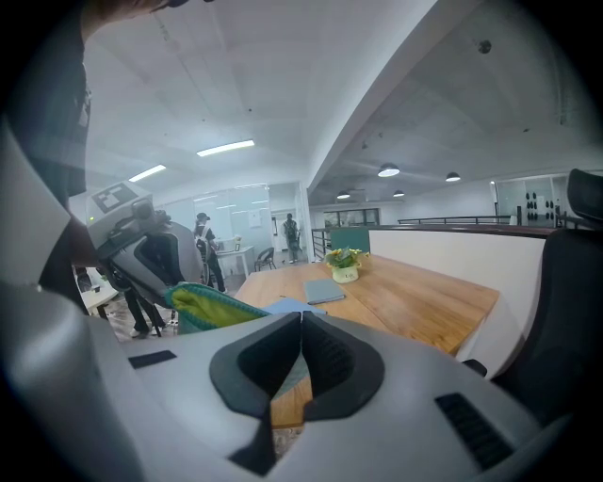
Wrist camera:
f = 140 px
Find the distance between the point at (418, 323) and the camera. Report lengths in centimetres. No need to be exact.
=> About 30 centimetres
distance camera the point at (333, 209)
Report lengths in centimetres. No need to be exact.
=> About 478 centimetres
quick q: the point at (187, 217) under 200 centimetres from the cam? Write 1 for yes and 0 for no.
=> 0
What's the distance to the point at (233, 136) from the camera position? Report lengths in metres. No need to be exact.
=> About 2.44 metres
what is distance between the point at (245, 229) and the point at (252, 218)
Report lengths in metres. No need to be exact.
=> About 0.30 metres
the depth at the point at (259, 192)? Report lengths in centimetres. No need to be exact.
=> About 332 centimetres
